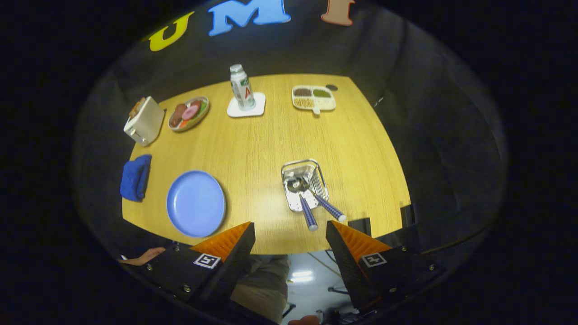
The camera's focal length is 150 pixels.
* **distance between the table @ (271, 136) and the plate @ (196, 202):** 311 millimeters
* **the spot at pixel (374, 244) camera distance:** 84 millimeters
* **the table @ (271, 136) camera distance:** 430 millimeters
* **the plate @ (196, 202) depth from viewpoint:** 332 millimeters
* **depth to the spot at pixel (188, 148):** 410 millimeters
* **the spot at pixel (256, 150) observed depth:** 408 millimeters
